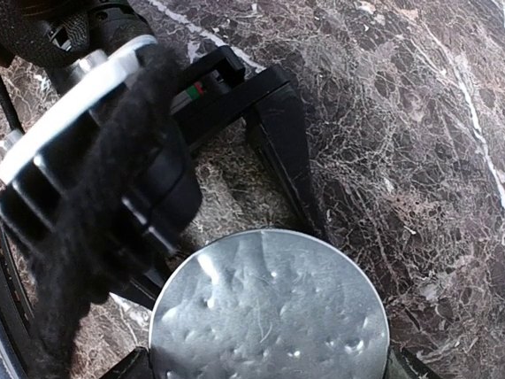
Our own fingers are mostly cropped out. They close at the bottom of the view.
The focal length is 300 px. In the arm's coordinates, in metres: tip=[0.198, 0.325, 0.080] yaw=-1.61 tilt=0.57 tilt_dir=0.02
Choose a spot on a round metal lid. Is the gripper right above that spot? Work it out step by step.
Round metal lid: at (269, 325)
Going straight down, the gripper lands at: (268, 367)
Gap right in the image ≈ 0.000 m
Gap up in the image ≈ 0.015 m
Image right, in the arm's axes = (cos(yaw), sin(yaw)) = (cos(-1.61), sin(-1.61)) = (-0.039, -0.999)
Image up, in the arm's axes = (-sin(yaw), cos(yaw)) = (0.999, -0.039)
Move = gap right * image right + gap up * image up = 0.000 * (-0.039, -0.999) + 0.015 * (0.999, -0.039) = (0.015, -0.001) m
Target = tip + move = (0.198, 0.325) + (0.015, -0.001) = (0.213, 0.324) m
Length of the move = sqrt(0.015^2 + (-0.001)^2) = 0.015 m
Lined up (within 0.02 m)? 0.015 < 0.02, so yes
